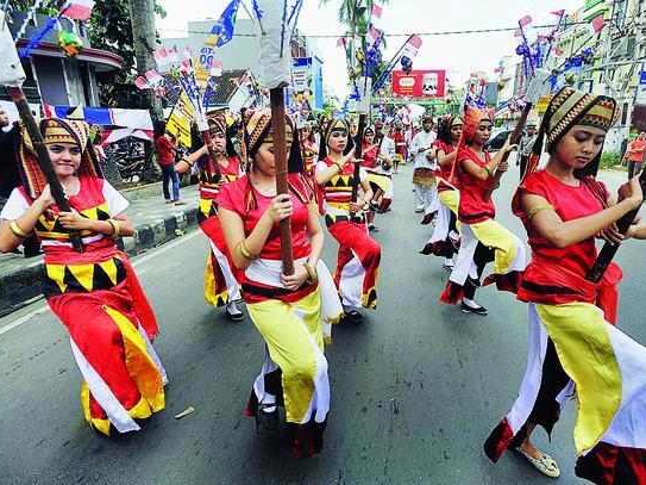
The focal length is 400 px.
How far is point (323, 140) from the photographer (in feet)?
12.9

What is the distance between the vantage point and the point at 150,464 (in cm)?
220

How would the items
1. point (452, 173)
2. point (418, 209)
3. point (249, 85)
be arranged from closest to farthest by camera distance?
point (452, 173) < point (249, 85) < point (418, 209)

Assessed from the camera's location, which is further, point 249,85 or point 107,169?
point 107,169

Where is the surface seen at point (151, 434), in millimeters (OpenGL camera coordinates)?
(-1018, -1139, -2426)

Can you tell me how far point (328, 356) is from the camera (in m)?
3.24

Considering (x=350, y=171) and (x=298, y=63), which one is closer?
(x=350, y=171)

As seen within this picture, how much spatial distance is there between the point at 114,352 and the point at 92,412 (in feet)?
1.72

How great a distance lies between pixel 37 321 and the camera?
13.2ft

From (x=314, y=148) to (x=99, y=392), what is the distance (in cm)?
643

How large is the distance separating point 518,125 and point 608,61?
552 inches

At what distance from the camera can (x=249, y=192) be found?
209cm

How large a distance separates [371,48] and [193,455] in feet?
10.2

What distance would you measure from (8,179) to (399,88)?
1158 inches

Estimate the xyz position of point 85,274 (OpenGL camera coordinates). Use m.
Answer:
(-1.35, -0.18, -2.32)

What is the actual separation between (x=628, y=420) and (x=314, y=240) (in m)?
1.66

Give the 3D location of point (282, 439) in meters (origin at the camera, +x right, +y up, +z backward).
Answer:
(-0.23, -1.14, -2.34)

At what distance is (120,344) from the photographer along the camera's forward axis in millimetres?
2197

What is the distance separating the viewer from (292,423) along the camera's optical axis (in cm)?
212

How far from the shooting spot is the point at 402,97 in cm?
2828

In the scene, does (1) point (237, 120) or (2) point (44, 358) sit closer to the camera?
(2) point (44, 358)

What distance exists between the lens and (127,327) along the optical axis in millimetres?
2317

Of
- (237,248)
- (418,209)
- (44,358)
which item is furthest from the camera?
(418,209)
